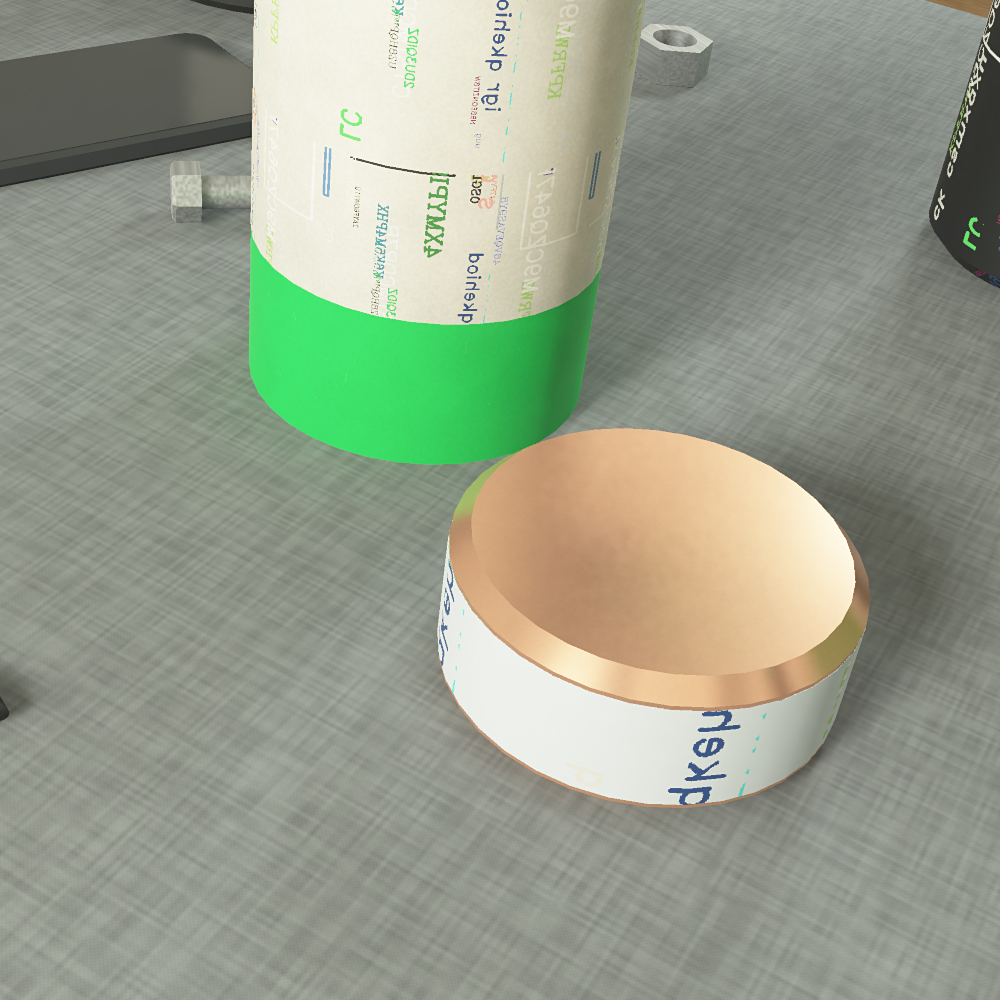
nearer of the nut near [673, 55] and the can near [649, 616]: the can
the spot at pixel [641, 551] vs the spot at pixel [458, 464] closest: the spot at pixel [641, 551]
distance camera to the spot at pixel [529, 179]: 34.5 cm
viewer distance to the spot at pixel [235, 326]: 42.6 cm
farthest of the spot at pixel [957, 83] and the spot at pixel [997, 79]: the spot at pixel [957, 83]
